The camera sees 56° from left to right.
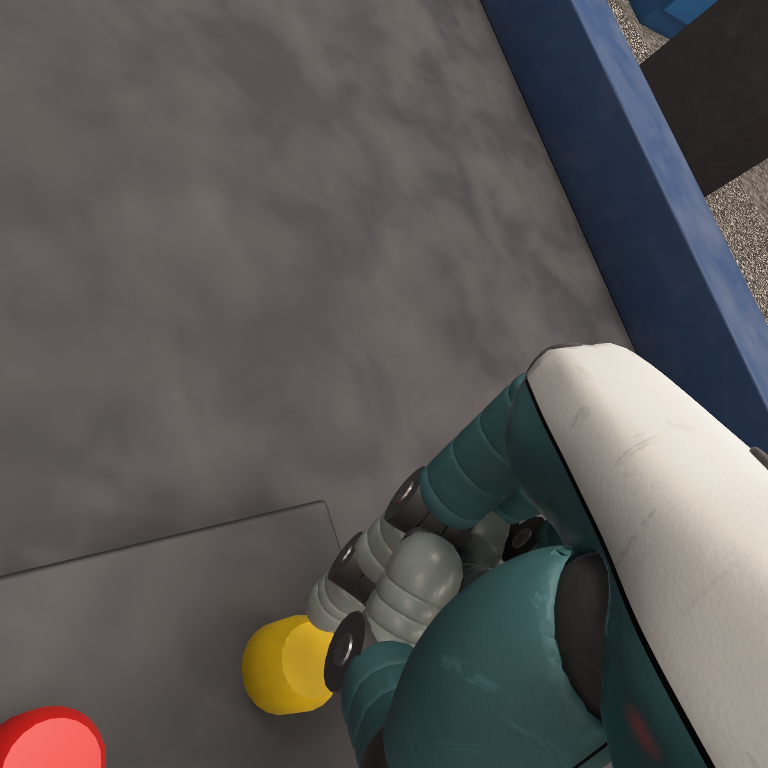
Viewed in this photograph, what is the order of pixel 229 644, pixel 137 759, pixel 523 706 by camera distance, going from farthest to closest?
pixel 229 644, pixel 137 759, pixel 523 706

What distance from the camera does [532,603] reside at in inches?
3.75

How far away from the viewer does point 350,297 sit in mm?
319

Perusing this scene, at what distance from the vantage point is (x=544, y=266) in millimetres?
434

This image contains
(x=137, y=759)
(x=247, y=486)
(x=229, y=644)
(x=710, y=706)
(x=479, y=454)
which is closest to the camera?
(x=710, y=706)

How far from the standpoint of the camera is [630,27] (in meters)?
3.597

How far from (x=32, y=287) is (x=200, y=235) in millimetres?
70

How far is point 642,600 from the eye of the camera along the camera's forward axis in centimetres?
8.3

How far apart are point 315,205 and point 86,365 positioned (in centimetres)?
14.0

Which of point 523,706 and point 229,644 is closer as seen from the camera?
point 523,706

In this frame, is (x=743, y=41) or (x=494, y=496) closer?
(x=494, y=496)

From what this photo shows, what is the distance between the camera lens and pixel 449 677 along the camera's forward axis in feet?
0.328

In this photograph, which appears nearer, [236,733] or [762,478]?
[762,478]

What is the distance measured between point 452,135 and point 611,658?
0.390m

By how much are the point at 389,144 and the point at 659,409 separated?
306 millimetres

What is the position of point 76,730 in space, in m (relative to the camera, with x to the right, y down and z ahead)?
(-0.068, 0.077, 0.160)

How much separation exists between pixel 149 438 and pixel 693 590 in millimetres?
191

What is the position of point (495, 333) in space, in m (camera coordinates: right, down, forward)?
(0.058, -0.026, 0.376)

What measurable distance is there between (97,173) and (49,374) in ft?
0.276

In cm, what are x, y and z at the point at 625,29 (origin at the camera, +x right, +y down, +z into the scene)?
(118.5, -174.0, 353.4)

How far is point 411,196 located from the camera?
37.9 centimetres

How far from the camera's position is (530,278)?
0.419 m

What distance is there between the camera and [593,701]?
0.091 m
